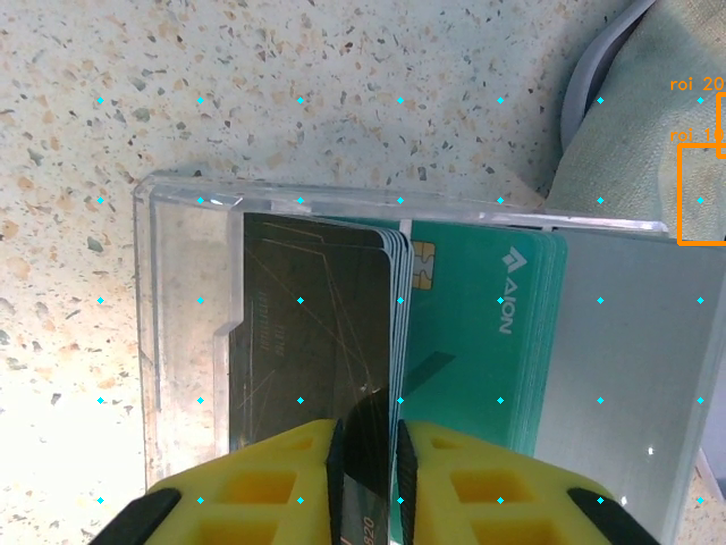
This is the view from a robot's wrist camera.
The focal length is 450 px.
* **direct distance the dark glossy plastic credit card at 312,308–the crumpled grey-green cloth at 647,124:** 12 cm
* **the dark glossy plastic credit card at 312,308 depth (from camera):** 9 cm
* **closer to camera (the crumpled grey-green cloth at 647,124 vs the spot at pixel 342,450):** the spot at pixel 342,450
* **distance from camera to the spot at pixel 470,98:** 15 cm
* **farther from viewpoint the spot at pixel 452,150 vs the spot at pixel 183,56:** the spot at pixel 452,150
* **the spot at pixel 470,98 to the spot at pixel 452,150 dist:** 2 cm
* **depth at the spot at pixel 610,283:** 9 cm
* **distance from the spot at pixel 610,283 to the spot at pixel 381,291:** 5 cm
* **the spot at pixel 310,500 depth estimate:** 6 cm
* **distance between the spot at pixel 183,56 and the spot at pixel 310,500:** 11 cm
